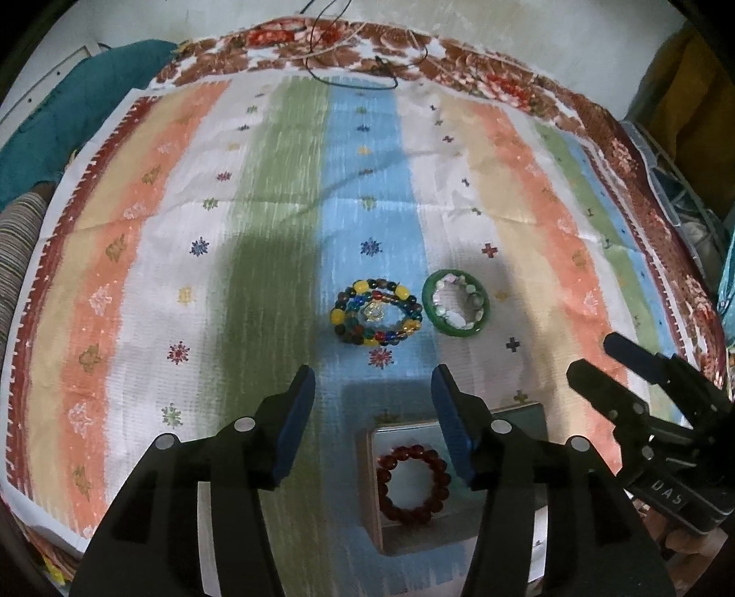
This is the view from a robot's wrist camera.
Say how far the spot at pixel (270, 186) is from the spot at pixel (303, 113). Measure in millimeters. It comes to 184 mm.
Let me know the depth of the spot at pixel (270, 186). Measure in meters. Approximately 0.305 m.
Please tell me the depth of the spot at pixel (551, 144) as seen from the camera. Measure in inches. Somewhere near 20.1 in.
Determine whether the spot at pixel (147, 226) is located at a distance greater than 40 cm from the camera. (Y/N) N.
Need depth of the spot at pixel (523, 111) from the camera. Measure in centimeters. 55.4 cm, roughly.
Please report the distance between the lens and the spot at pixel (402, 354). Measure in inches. 9.9 in.
